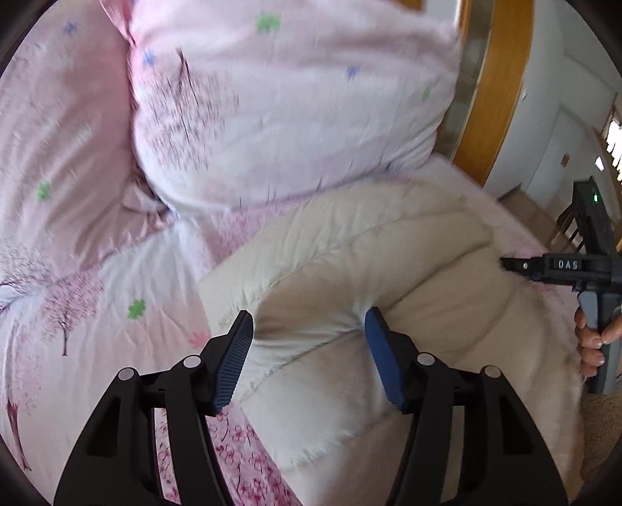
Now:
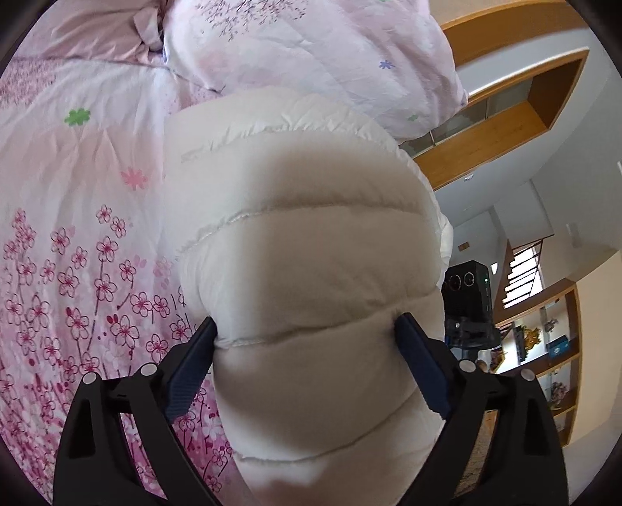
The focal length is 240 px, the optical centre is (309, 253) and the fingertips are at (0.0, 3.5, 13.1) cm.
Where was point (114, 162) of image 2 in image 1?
[180, 334]
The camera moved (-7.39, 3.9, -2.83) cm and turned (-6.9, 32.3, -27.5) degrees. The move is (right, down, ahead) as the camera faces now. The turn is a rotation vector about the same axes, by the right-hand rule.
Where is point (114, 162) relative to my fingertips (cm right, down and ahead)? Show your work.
Same point in image 1: (180, 334)
Lens distortion: large, but it has little effect on this depth
Without the rotation = (180, 334) rotated by (6.9, -32.3, 27.5) degrees = (-149, 184)
Parallax in x = -149 - 114 = -263 px
Pixels from centre = -149 - 309 = -458 px
Depth = (focal length * move right - pixels from centre * move ahead) / parallax = (240 * (-7.39) - (-458) * (-2.83)) / (-263) = (-1773.6 - 1296.14) / (-263) = -3069.74 / (-263) = 11.7 cm
Right of the camera: about -13.6 cm
Down from the camera: about -6.3 cm
Offset = (right, down, depth) - fingertips = (-13.6, -6.3, 11.7) - (0.0, 3.5, 13.1) = (-13.6, -9.8, -1.4) cm
Would the fingertips close on that exact spot? no
